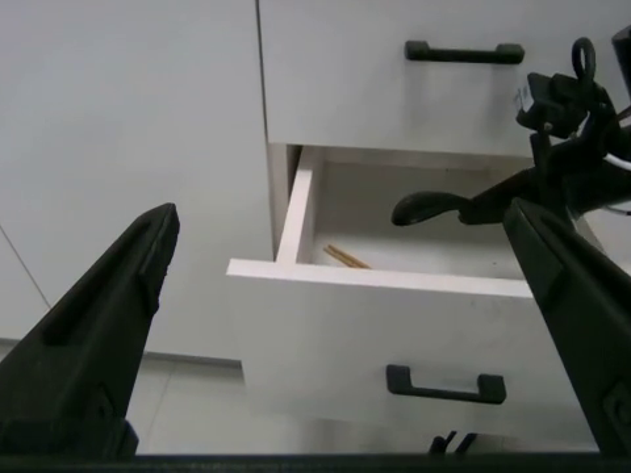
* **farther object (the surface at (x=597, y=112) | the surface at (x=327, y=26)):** the surface at (x=327, y=26)
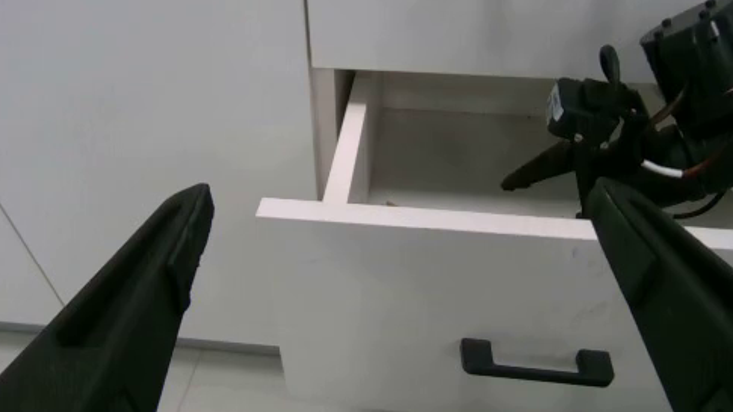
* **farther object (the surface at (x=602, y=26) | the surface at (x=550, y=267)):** the surface at (x=602, y=26)
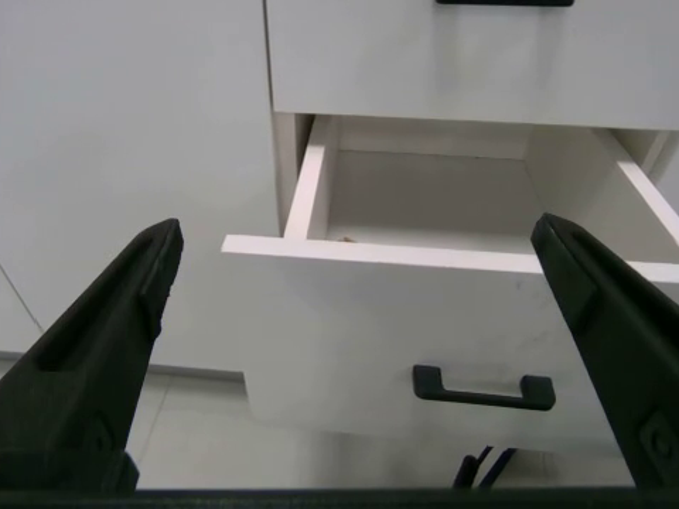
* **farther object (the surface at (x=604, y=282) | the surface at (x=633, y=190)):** the surface at (x=633, y=190)
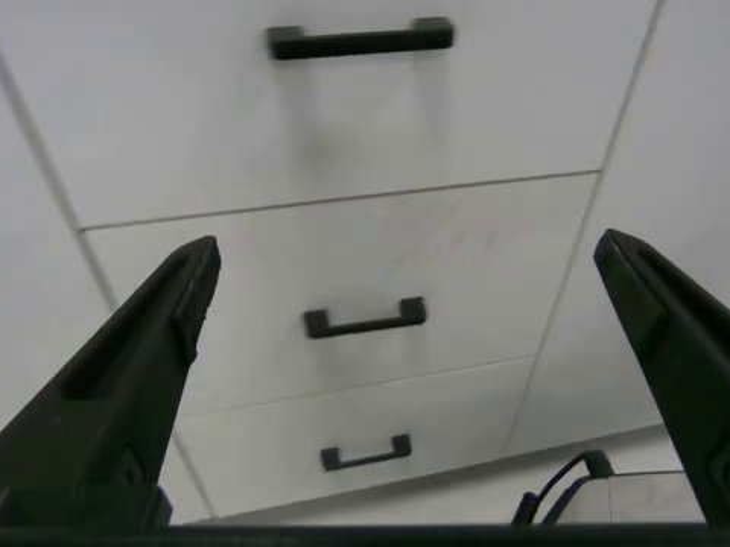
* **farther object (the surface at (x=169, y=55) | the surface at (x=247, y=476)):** the surface at (x=247, y=476)
